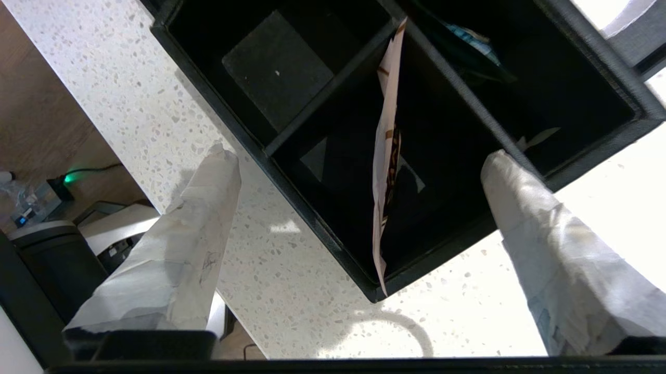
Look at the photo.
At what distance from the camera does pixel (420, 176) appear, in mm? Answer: 185
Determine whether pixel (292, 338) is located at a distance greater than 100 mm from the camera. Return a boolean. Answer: true
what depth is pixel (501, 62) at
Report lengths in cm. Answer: 13.2
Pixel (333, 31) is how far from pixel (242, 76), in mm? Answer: 62
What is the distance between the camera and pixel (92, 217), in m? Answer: 1.223
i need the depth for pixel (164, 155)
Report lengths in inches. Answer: 9.1
